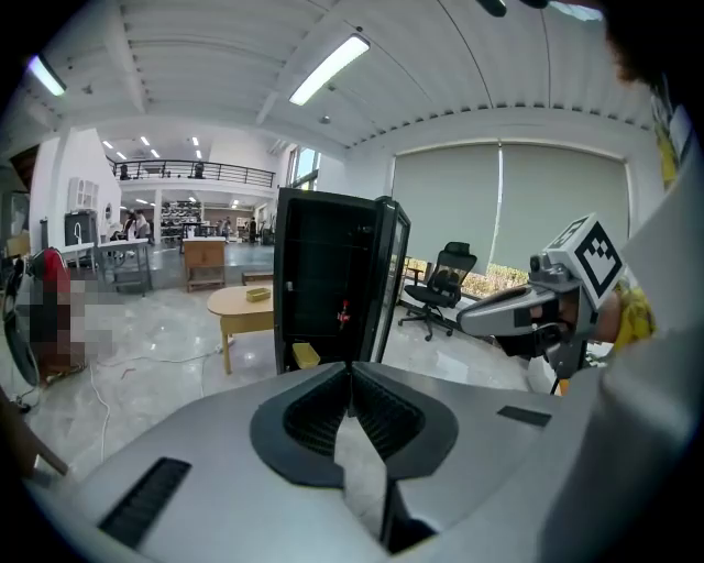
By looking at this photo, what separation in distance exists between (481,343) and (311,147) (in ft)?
13.573

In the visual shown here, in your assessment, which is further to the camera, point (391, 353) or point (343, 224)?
point (391, 353)

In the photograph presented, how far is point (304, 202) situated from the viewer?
0.521m

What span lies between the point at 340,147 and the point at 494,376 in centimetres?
431.1

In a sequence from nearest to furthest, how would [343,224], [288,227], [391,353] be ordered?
[288,227] → [343,224] → [391,353]

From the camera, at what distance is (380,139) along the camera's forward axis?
2.404 m

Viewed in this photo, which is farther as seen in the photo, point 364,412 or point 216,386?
point 216,386

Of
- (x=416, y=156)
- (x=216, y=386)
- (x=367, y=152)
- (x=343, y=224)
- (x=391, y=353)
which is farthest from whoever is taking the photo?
(x=367, y=152)

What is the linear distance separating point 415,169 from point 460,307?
7.009ft

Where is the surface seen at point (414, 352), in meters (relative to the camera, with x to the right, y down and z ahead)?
(0.584, 0.658, 1.420)

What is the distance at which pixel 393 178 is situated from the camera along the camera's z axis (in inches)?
99.43

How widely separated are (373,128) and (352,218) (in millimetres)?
2844

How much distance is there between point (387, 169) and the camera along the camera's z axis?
7.998 ft

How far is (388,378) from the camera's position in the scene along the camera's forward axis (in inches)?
3.20

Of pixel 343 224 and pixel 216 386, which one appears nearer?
pixel 343 224

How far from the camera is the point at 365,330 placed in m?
0.626

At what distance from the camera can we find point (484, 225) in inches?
66.37

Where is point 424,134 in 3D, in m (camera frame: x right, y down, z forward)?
(1.079, -2.182, 1.867)

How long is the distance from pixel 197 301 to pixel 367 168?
11.223 ft

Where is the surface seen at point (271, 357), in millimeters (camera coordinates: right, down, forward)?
(-605, 579, 1125)

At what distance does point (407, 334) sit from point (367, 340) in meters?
1.276

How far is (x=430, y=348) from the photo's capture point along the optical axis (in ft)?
4.949

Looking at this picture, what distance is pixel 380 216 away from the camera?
548 mm
